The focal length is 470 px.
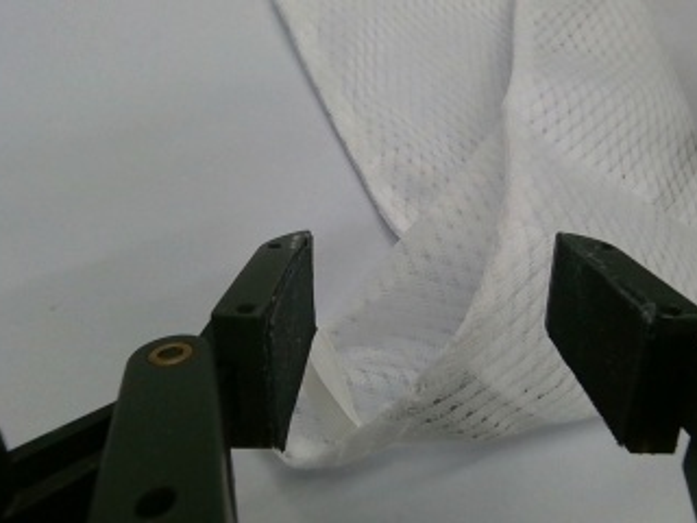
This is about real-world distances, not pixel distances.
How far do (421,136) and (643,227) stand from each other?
0.110 meters

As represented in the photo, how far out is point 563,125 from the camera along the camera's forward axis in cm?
22.0

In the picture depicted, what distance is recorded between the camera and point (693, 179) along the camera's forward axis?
229 mm

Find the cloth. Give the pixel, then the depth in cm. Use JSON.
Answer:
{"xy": [534, 251], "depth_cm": 17.8}

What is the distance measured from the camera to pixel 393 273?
0.173 meters

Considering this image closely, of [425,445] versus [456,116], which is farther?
[456,116]

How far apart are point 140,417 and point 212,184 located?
0.130 metres

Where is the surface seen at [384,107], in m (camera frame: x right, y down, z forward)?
(0.016, -0.068, 0.208)

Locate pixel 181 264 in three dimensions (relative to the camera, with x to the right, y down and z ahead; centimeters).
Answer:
(-5.5, 0.1, 16.3)

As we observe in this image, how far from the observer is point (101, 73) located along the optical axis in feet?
0.619

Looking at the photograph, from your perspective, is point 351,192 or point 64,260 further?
point 351,192

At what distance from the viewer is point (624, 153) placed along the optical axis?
223mm

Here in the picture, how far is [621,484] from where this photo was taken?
0.157 metres

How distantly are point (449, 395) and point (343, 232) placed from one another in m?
0.070

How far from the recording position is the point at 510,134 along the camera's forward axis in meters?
0.211

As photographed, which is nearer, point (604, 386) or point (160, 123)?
point (604, 386)

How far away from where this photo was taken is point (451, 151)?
0.673ft

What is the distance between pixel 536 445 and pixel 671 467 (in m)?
0.055
